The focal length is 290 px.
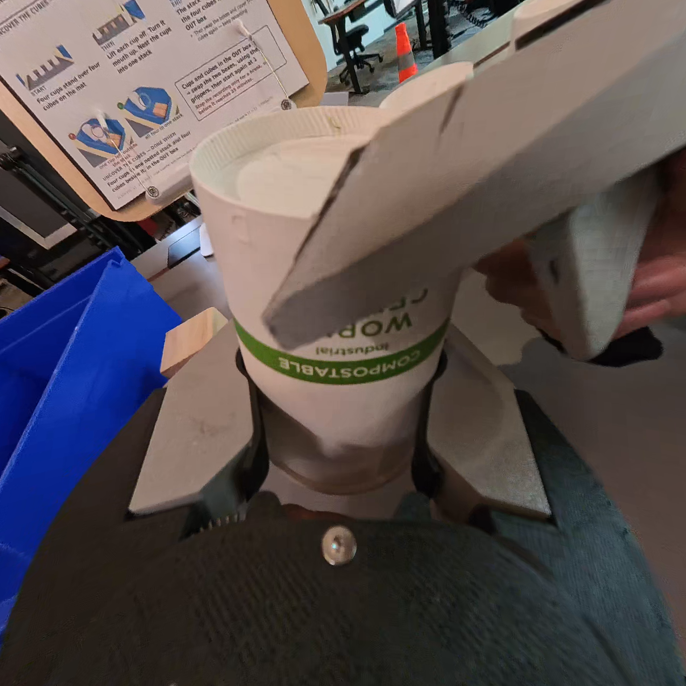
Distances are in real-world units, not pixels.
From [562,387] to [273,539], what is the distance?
0.555 feet

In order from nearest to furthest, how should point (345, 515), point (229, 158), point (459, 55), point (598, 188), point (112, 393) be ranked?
point (598, 188), point (229, 158), point (345, 515), point (112, 393), point (459, 55)

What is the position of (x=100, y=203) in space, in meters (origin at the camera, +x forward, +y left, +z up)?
(0.352, 0.294, 0.169)

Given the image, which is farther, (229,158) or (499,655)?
(229,158)

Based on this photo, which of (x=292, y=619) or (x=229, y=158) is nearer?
(x=292, y=619)

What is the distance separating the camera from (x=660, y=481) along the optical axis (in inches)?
4.83

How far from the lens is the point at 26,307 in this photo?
0.31 metres

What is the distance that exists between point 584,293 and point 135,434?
0.337 feet

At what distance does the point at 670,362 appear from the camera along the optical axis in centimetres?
14.6

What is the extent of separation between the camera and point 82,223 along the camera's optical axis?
66.0cm

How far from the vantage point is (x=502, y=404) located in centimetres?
8.3

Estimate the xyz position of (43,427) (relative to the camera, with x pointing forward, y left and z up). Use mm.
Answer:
(155, 160, -45)

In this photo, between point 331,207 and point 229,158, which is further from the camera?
point 229,158

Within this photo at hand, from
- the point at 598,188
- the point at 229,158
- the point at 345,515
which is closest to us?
the point at 598,188

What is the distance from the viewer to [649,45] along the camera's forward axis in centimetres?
2.8

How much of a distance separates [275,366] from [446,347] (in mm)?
64

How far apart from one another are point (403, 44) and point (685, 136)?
208.1cm

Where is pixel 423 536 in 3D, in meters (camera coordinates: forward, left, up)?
(0.051, -0.014, -0.034)

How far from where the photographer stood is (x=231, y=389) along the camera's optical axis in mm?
87

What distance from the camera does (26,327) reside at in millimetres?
325

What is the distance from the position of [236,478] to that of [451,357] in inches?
2.97

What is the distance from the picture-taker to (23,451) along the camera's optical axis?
0.465 feet

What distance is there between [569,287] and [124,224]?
238.2 cm
